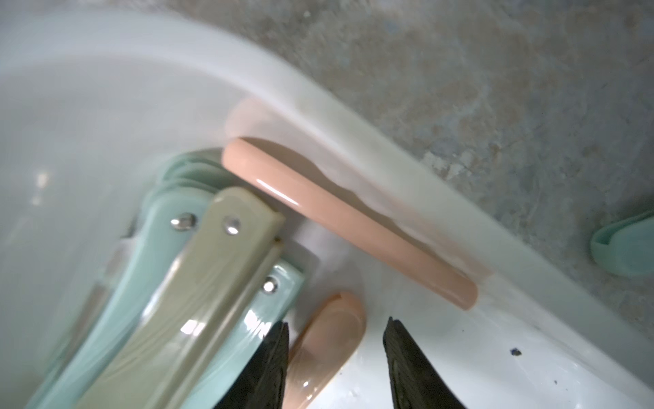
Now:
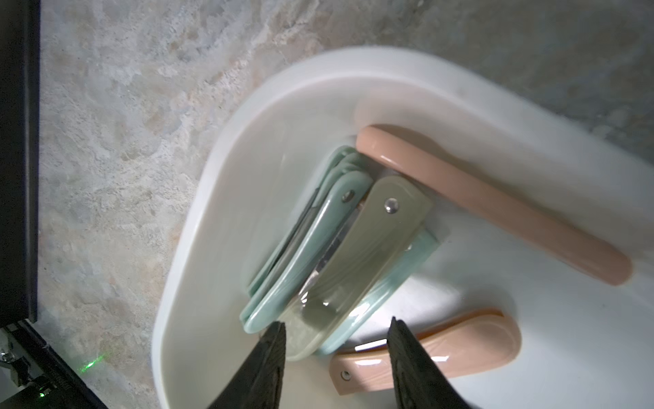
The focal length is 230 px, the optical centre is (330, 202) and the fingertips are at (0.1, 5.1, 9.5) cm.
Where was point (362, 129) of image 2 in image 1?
[230, 141]
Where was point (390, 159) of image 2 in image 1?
[264, 182]
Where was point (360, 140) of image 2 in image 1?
[228, 154]
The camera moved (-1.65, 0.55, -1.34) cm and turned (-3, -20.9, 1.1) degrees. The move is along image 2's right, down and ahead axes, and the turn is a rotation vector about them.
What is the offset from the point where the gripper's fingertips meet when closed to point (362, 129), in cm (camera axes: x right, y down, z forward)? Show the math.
Match in image 1: (230, 141)
Lens distortion: small
Corrected for the turn = (230, 141) rotated by (3, 20.9, -1.1) degrees = (318, 135)
Parallax in x = 318 - 362 = -44 px
Pixels from centre = 318 - 330 = -12 px
Depth = (focal length * move right - pixels from centre * move ahead) / parallax = (230 * (-1.65) - (-12) * (-1.34)) / (-44) = (-379.5 - 16.08) / (-44) = -395.58 / (-44) = 9.0 cm
Right of the camera ≈ 1.2 cm
Down from the camera ≈ -2.6 cm
From the fingertips = (right, down, depth) - fingertips = (1.2, -2.6, 9.0) - (0.1, 5.1, 9.5) = (1.1, -7.7, -0.5) cm
Would the fingertips close on that exact spot? no
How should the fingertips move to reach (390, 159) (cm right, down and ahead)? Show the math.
Match in image 1: (264, 182)
Lens distortion: small
Corrected for the turn = (264, 182) rotated by (3, 20.9, -1.1) degrees = (349, 171)
Parallax in x = 349 - 390 = -41 px
Pixels from centre = 349 - 330 = 19 px
Depth = (focal length * move right - pixels from centre * move ahead) / parallax = (230 * (-1.65) - 19 * (-1.34)) / (-41) = (-379.5 - (-25.46)) / (-41) = -354.04 / (-41) = 8.6 cm
Right of the camera = (x - centre x) * depth / focal length = (390 - 330) * 8.6 / 230 = 2.2 cm
Down from the camera = (y - centre y) * depth / focal length = (159 - 202) * 8.6 / 230 = -1.6 cm
From the fingertips = (right, down, depth) - fingertips = (2.2, -1.6, 8.6) - (0.1, 5.1, 9.5) = (2.1, -6.7, -0.9) cm
Would the fingertips close on that exact spot? no
